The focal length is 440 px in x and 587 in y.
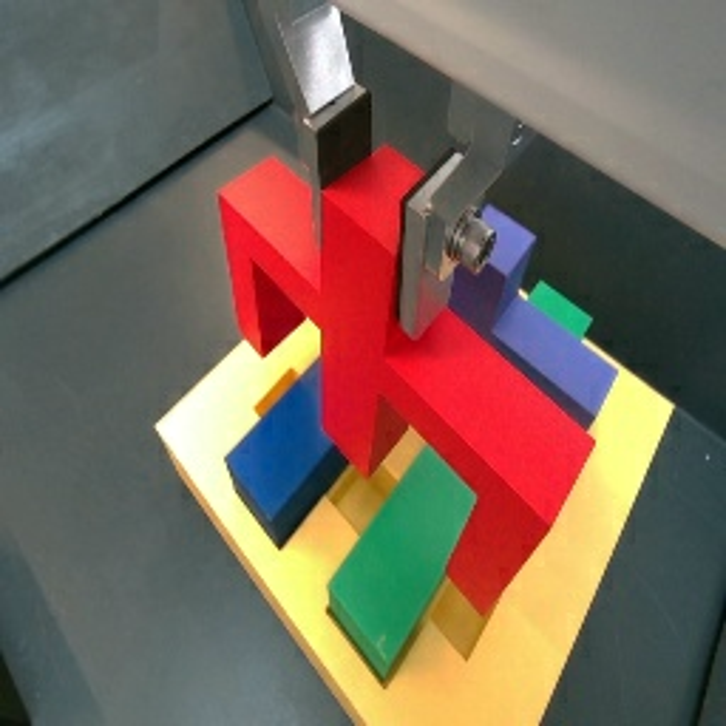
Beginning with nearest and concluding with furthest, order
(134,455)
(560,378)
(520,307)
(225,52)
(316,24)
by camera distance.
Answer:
(316,24)
(560,378)
(520,307)
(134,455)
(225,52)

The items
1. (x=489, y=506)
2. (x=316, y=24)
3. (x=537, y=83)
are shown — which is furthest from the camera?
(x=489, y=506)

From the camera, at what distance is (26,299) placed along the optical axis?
0.381m

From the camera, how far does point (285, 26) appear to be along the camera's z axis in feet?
0.370

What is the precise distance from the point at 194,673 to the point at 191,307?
0.713 ft

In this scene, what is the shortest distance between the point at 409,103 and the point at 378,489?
0.272 metres

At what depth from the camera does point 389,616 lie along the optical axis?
0.194m

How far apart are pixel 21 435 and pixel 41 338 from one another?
70 millimetres

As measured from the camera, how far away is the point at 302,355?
0.291m

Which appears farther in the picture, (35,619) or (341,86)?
(35,619)

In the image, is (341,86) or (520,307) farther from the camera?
(520,307)

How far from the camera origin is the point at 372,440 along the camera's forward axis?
0.178 meters

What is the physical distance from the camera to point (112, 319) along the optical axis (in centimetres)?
37.2

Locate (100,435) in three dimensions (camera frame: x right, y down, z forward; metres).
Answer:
(-0.186, 0.040, 0.322)

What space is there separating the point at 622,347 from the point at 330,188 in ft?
1.043

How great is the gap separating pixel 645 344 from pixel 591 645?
0.593 ft

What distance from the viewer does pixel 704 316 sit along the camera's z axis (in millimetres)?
308

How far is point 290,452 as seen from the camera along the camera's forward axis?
22.9 centimetres

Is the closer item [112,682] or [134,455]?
[112,682]

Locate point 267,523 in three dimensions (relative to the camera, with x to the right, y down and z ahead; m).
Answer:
(-0.043, 0.060, 0.220)

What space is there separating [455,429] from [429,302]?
0.099ft

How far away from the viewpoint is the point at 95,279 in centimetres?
39.3

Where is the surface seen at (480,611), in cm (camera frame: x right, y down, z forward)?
(4.9, 7.3, 17.3)
